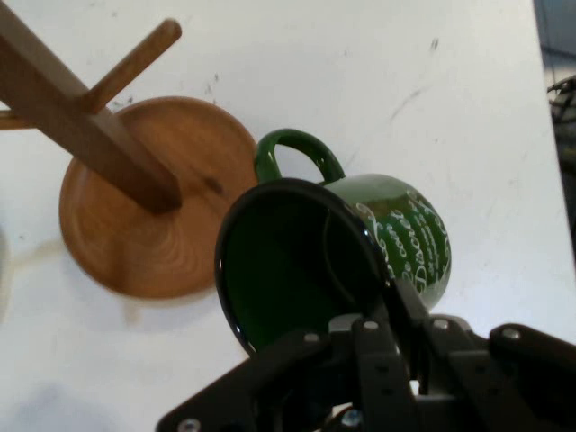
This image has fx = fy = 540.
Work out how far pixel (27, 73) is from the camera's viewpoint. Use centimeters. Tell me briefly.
Looking through the camera, pixel (27, 73) is about 22.4 centimeters away.
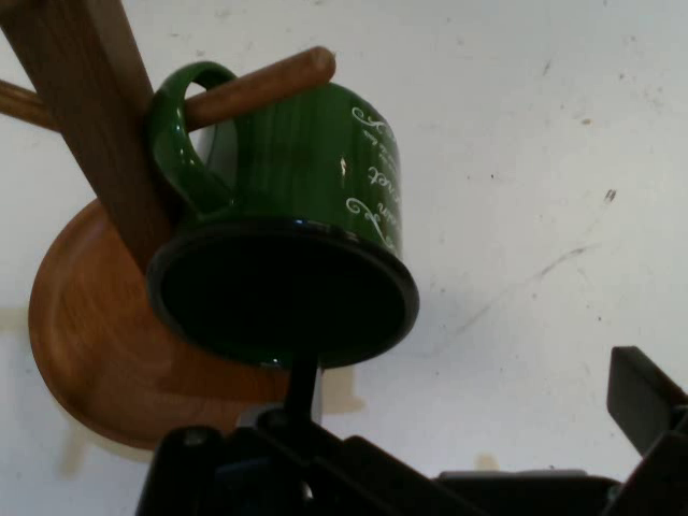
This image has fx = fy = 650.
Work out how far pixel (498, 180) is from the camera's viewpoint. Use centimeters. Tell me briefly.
Looking through the camera, pixel (498, 180) is about 35.6 centimeters away.
